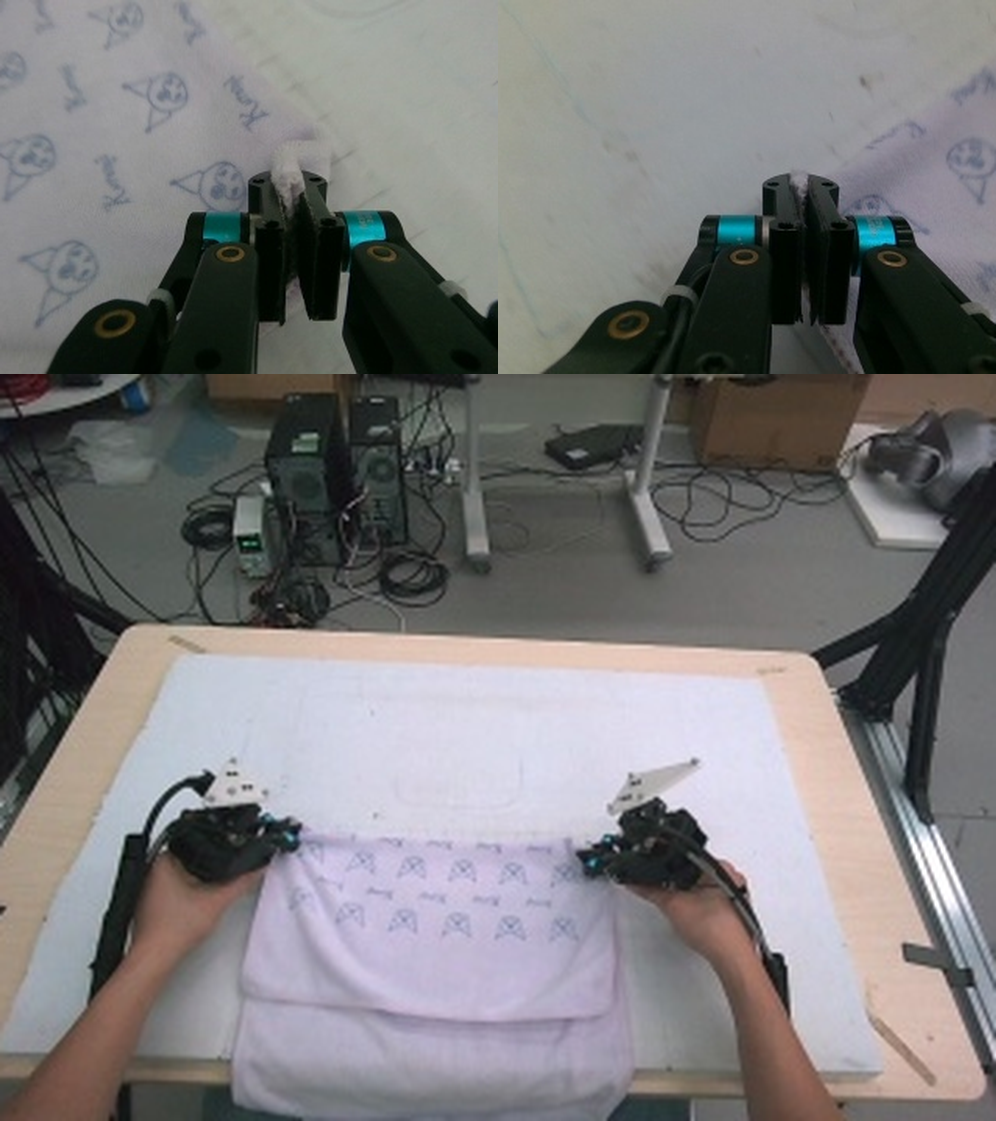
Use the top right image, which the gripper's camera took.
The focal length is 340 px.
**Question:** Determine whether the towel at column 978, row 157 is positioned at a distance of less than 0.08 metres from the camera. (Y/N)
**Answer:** N

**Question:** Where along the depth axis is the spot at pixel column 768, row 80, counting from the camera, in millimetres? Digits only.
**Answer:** 167

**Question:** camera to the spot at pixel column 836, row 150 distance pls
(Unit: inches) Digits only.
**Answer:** 5.7

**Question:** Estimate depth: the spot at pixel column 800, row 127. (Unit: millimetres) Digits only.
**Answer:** 151

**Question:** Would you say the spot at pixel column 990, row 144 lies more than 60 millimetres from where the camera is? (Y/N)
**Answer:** Y

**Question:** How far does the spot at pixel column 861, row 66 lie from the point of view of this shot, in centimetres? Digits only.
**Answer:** 16.5

